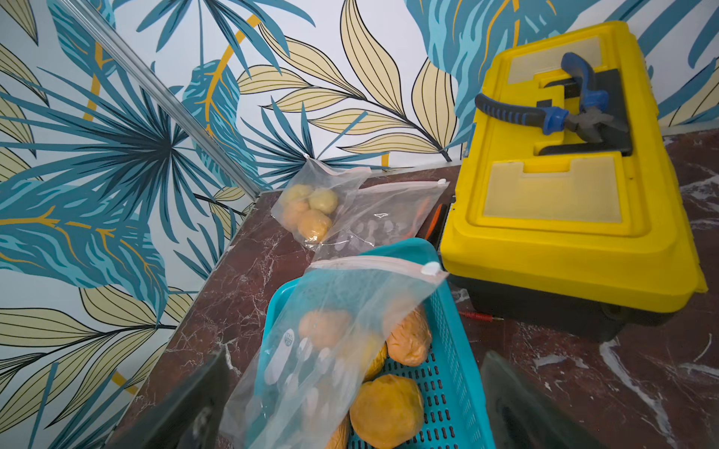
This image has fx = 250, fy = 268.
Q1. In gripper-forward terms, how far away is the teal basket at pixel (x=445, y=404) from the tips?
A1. 122 millimetres

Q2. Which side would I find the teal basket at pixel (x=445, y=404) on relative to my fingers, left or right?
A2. right

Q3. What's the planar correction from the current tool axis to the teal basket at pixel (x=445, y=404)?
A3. right: 112 millimetres, then down: 238 millimetres

